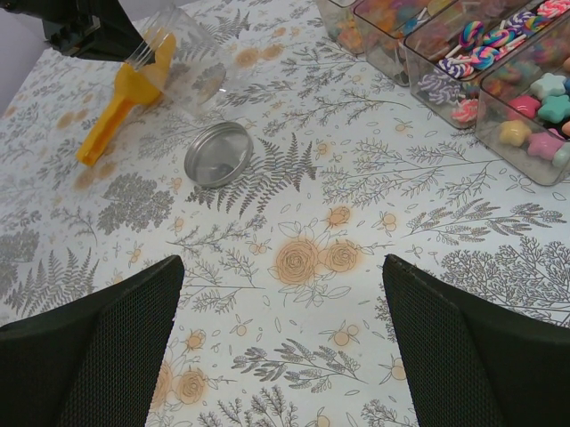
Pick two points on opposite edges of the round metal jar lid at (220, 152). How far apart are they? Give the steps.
Actual span ≈ 8.5 cm
Edges: (193, 180), (244, 129)
Span in pixels = sqrt((244 - 193)^2 + (180 - 129)^2) = 72 px
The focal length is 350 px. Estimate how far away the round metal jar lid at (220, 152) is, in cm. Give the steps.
Distance = focal length * actual span / span in pixels = 350 * 8.5 / 72 = 41.3 cm
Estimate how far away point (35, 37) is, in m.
0.827
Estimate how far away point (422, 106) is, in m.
0.337
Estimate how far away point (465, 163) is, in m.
0.295
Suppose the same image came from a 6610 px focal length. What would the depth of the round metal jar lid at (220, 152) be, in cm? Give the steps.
Distance = focal length * actual span / span in pixels = 6610 * 8.5 / 72 = 780.3 cm
